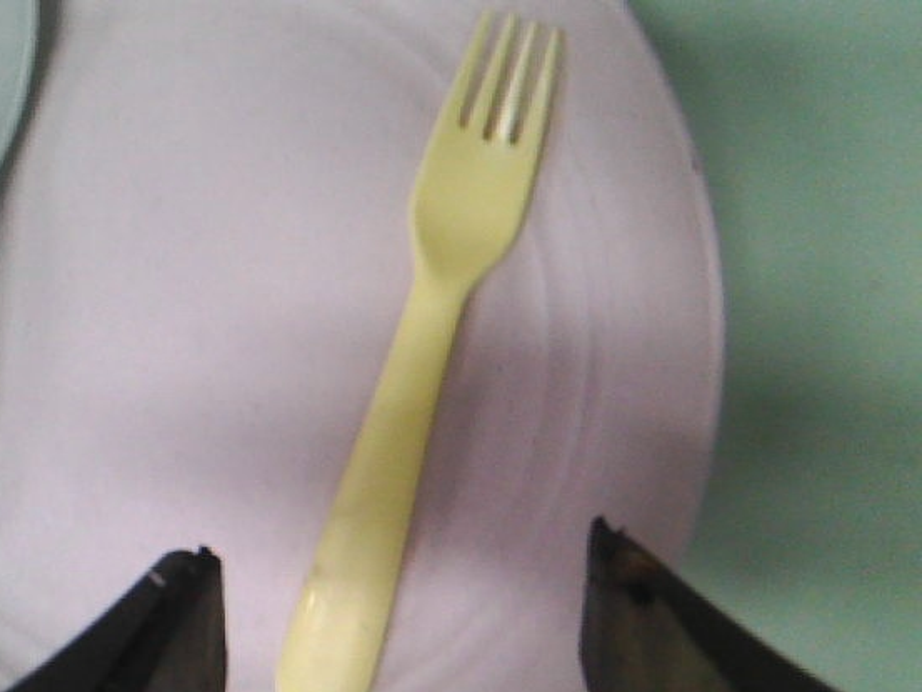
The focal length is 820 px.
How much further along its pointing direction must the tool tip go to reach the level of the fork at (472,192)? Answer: The fork at (472,192) is 91 mm ahead.
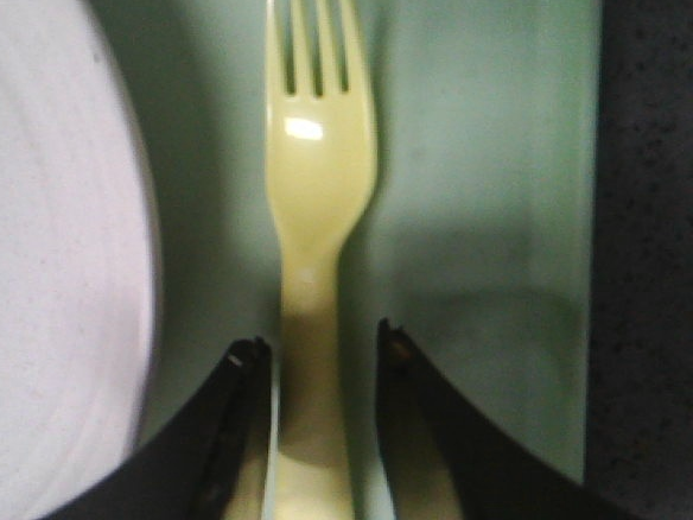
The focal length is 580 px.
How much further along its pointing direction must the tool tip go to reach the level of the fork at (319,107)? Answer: The fork at (319,107) is 26 mm ahead.
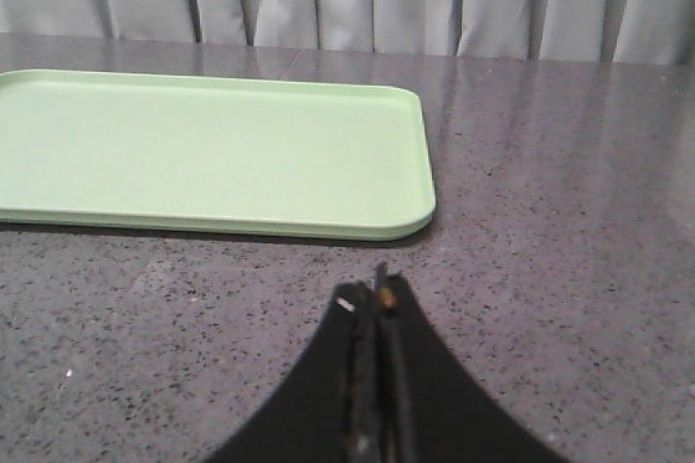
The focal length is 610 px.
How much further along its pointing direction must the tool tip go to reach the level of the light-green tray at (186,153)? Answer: The light-green tray at (186,153) is 297 mm ahead.
